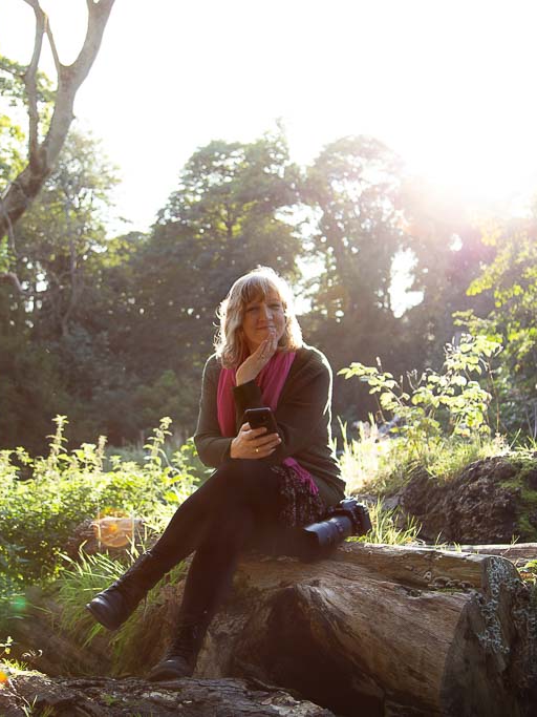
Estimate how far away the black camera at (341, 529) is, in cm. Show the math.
Edges: (303, 542), (369, 511)
Physical size ≈ 32.8 cm
Size in pixels = √((369 - 303)² + (542 - 511)²) = 73 px
Focal length ≈ 860 px
Depth = focal length · physical size / size in pixels = 860 · 32.8 / 73 = 386.4 cm
